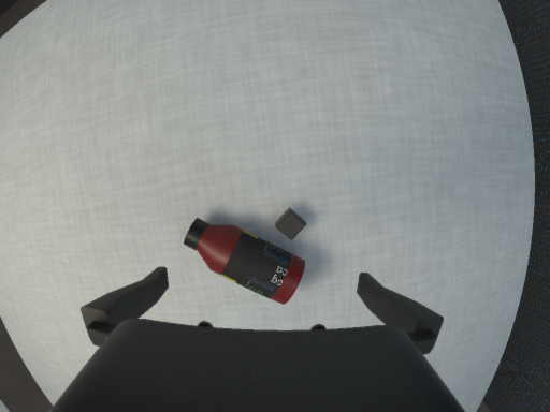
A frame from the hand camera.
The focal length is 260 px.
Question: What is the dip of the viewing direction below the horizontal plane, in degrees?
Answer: 81

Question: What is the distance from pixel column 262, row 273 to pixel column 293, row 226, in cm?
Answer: 5

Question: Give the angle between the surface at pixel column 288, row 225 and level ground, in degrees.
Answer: 1

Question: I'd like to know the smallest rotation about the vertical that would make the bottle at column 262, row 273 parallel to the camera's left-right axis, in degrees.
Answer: 27

